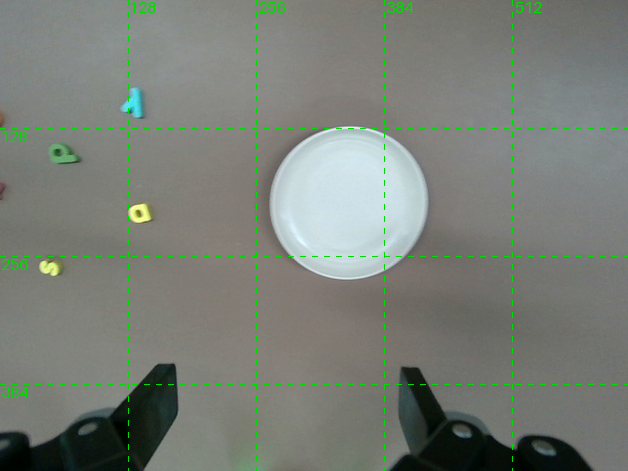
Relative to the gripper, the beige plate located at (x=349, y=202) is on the right.
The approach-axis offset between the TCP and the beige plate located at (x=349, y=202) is 34.9 centimetres.
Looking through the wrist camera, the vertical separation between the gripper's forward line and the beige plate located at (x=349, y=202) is 6.5 centimetres up.
